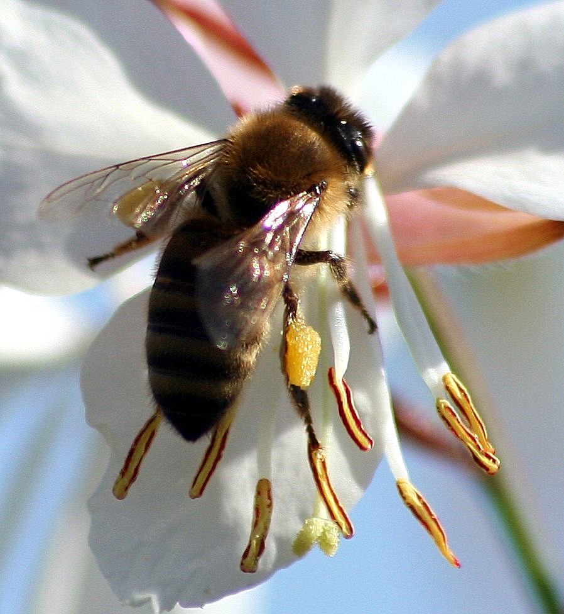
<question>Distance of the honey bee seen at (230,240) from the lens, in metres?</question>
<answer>0.055 m</answer>
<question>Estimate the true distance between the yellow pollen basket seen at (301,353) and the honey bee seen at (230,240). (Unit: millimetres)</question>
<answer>6 mm</answer>
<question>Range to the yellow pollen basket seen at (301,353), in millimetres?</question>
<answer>60 mm</answer>
